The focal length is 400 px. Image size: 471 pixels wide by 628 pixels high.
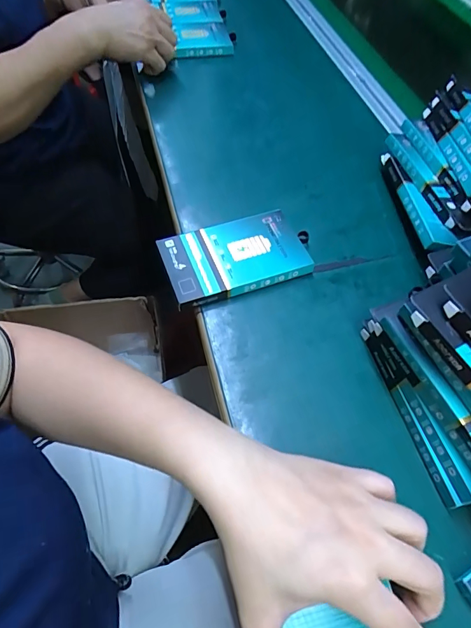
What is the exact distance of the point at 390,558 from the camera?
0.716 feet

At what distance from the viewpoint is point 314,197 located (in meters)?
0.434

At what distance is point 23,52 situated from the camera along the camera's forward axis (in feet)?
1.487

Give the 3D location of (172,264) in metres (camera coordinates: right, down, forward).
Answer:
(-0.058, -0.046, 0.363)

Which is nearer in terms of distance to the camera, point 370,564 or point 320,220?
point 370,564

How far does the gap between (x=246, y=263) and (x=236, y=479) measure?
19.7cm

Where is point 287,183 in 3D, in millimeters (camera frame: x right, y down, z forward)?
(58, -146, 440)

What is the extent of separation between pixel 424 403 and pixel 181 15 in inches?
24.52

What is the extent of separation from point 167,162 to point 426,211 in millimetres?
280

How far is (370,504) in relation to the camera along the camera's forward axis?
0.239 meters

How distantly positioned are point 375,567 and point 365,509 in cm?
2.9

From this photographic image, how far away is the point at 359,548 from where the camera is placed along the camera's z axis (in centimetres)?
21.6

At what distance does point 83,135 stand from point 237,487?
73.2cm

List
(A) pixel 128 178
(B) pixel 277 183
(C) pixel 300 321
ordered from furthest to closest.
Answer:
(A) pixel 128 178 → (B) pixel 277 183 → (C) pixel 300 321

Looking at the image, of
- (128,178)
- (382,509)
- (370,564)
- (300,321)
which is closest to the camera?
(370,564)

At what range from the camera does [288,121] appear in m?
0.506

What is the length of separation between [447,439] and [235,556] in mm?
163

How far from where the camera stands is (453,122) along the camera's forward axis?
1.318 ft

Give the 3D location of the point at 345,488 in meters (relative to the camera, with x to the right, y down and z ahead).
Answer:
(0.066, 0.105, 0.242)

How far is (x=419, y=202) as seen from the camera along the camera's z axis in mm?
395

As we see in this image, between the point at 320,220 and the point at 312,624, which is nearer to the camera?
the point at 312,624

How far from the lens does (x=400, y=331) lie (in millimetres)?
292

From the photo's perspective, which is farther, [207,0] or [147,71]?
[207,0]
